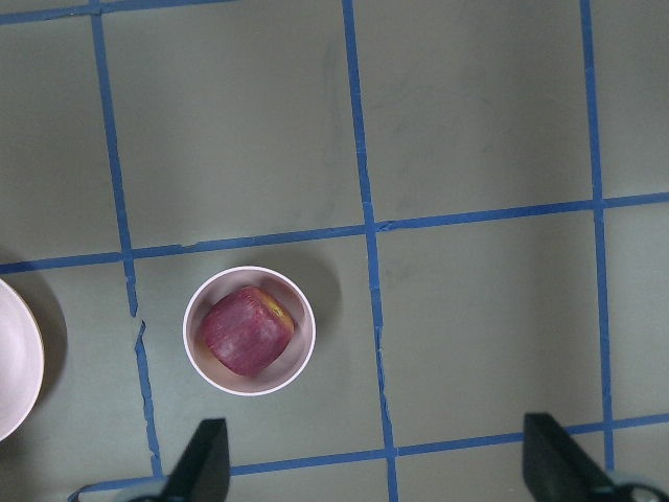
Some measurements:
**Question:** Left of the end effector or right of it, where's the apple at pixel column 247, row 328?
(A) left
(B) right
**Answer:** (A) left

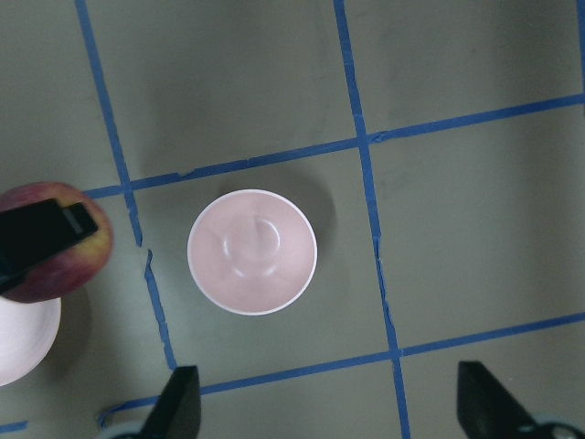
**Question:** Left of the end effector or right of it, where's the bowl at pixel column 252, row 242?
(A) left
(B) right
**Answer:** (A) left

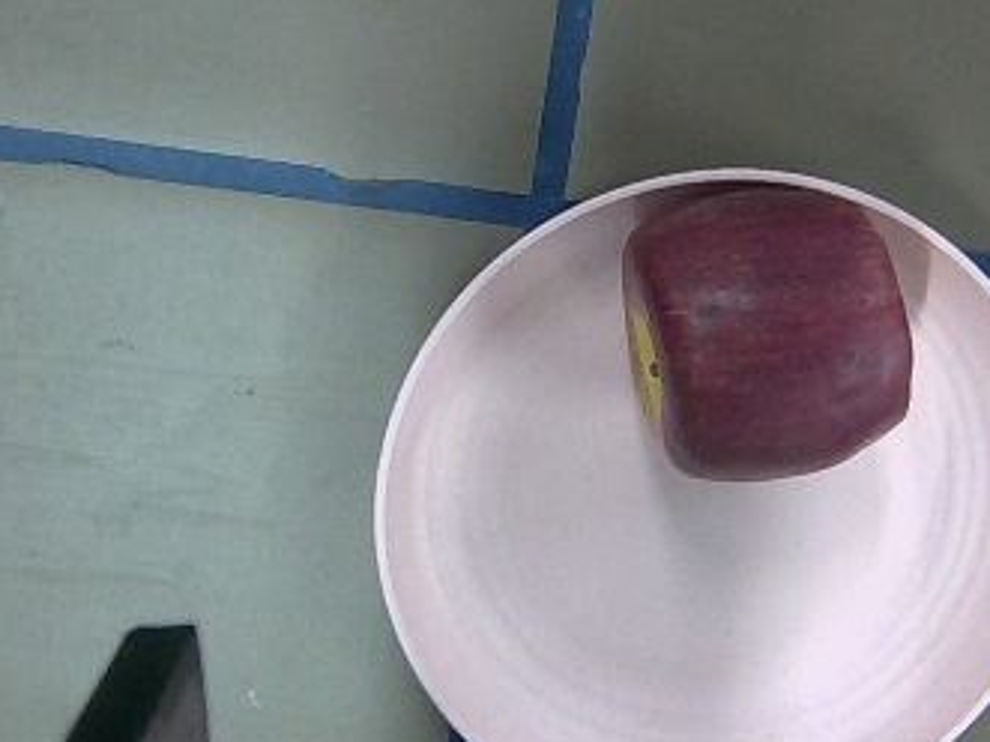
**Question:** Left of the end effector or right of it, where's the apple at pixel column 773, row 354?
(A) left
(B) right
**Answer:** (B) right

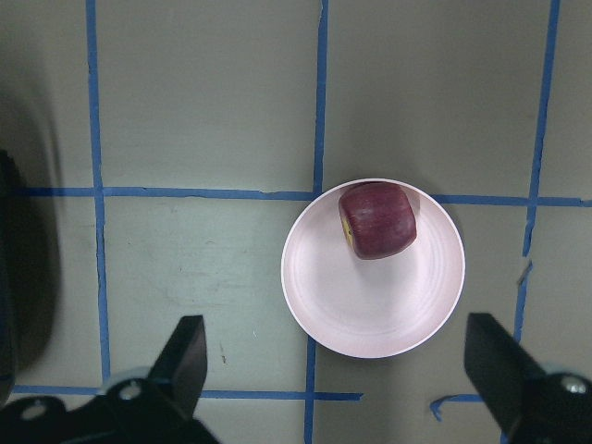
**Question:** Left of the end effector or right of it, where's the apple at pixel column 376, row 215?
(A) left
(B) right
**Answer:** (B) right

